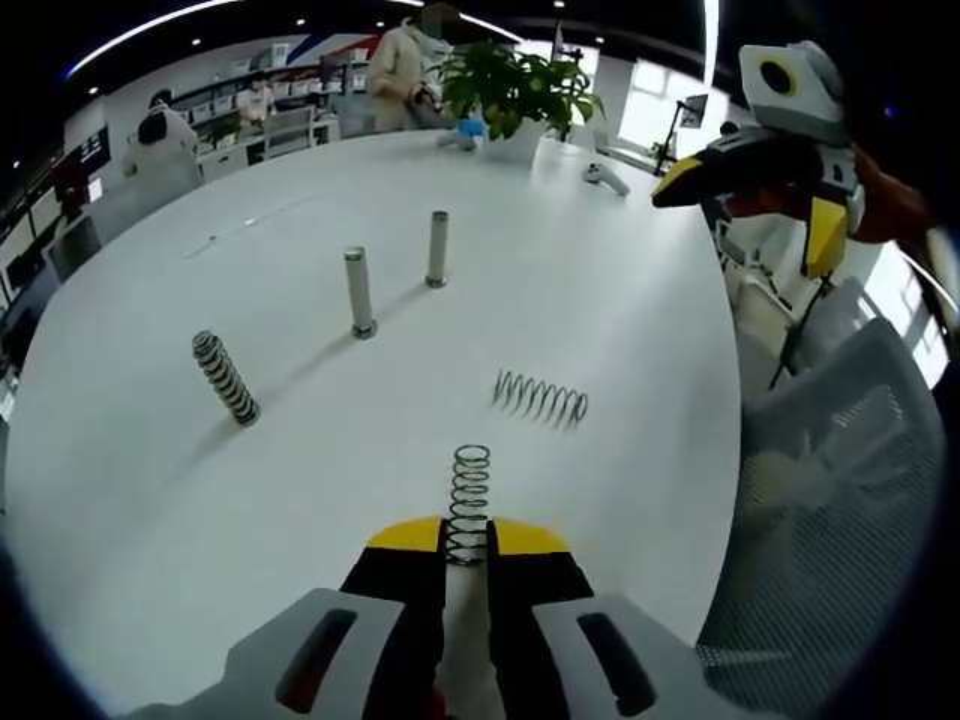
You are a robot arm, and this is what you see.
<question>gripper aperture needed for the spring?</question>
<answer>17 mm.</answer>
